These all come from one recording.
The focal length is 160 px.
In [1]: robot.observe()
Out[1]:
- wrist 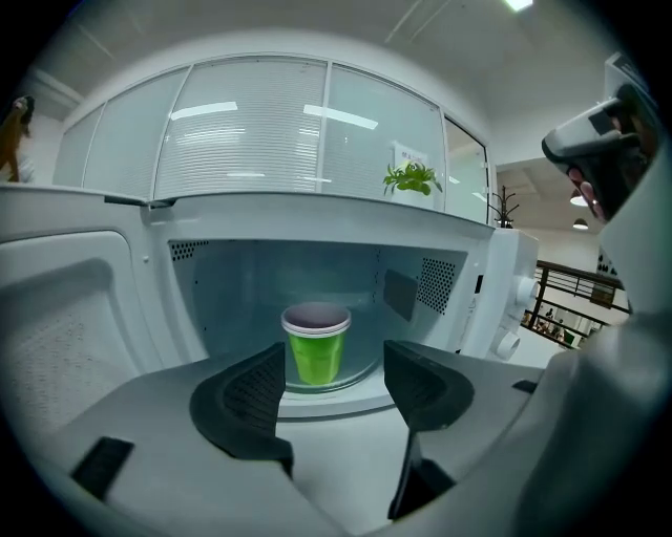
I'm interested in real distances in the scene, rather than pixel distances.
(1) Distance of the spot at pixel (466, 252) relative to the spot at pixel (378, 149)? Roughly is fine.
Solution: I'd say 120 cm.
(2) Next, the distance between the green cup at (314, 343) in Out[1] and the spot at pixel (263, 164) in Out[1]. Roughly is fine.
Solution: Approximately 106 cm.
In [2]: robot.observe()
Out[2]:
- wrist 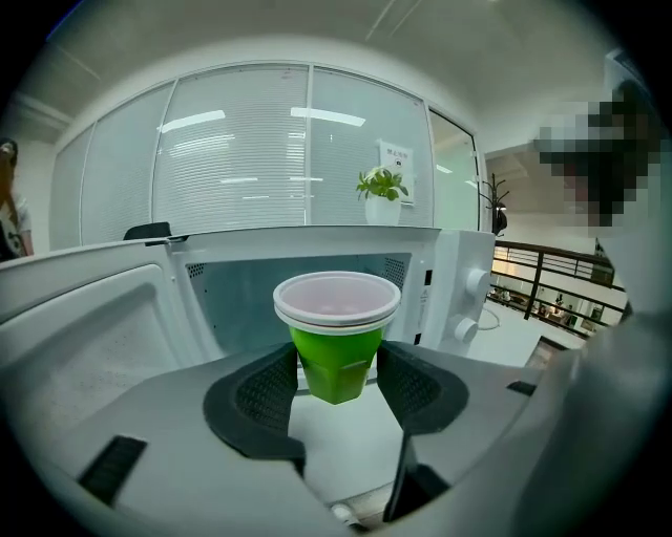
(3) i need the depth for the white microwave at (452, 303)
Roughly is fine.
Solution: I'd say 19 cm.
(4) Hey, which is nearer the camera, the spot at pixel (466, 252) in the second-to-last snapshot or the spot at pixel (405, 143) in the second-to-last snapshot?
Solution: The spot at pixel (466, 252) in the second-to-last snapshot, by the look of it.
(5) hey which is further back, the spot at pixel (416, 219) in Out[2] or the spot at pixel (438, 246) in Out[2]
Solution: The spot at pixel (416, 219) in Out[2] is farther.
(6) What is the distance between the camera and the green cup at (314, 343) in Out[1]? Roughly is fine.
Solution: Somewhere near 15 cm.
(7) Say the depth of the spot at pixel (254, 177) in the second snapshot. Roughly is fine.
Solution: Approximately 87 cm.
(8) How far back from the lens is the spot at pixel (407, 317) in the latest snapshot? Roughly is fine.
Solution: 22 cm or so.
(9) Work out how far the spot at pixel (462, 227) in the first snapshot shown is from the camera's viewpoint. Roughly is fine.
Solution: The camera is 13 cm from the spot at pixel (462, 227) in the first snapshot shown.
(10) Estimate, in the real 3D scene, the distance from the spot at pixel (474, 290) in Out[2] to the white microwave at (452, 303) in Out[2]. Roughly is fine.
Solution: Roughly 4 cm in a straight line.
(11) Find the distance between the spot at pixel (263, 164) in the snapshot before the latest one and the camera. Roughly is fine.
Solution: Somewhere near 82 cm.
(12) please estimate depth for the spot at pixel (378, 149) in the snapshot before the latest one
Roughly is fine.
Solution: That's 98 cm.
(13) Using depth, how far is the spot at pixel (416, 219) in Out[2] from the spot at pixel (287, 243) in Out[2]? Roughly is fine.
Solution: That's roughly 139 cm.
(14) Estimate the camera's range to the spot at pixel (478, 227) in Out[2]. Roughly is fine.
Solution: 161 cm or so.
